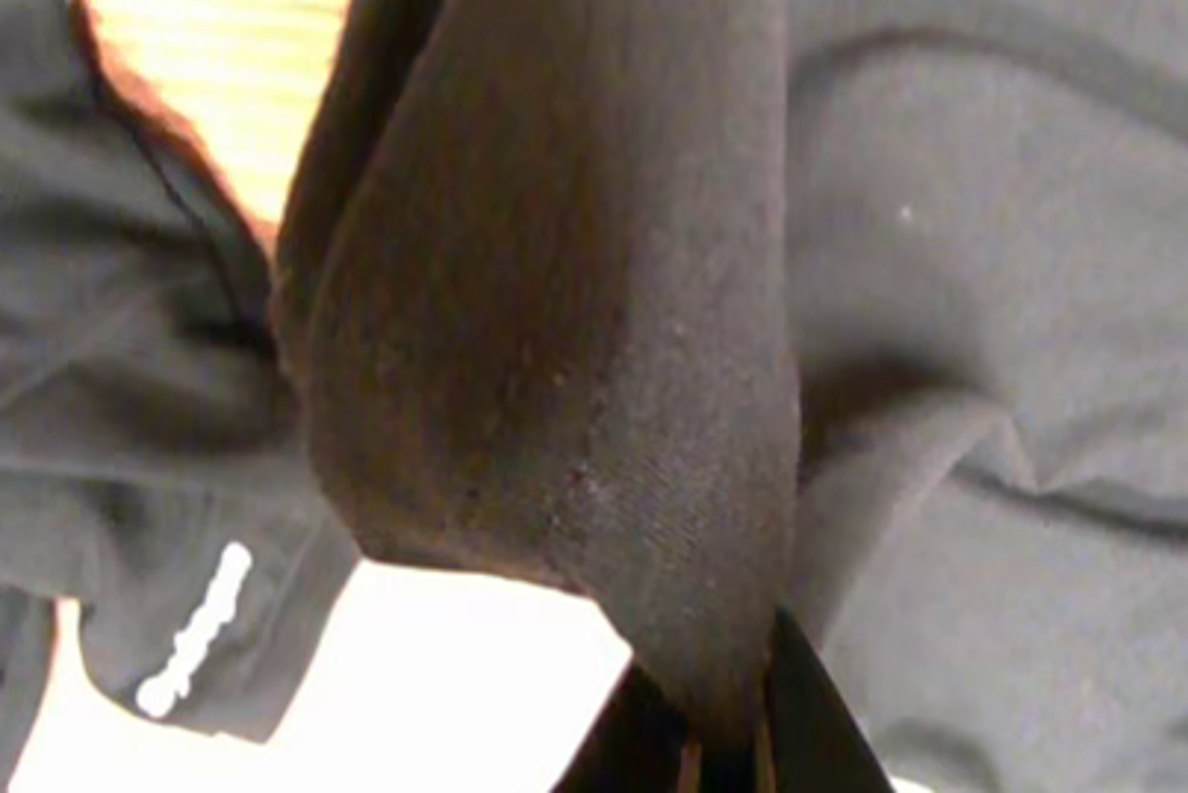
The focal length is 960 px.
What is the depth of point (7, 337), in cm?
21.8
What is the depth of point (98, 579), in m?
0.247
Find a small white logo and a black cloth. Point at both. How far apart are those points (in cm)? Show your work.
Small white logo: at (213, 614), depth: about 27.2 cm
Black cloth: at (42, 434), depth: about 21.5 cm
Offset across the image: about 6.0 cm
Depth offset = 27.2 - 21.5 = 5.7 cm
Straight-line distance = sqrt(offset across the image^2 + depth offset^2) = sqrt(6.0^2 + 5.7^2) = 8.3 cm
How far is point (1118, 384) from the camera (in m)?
0.274
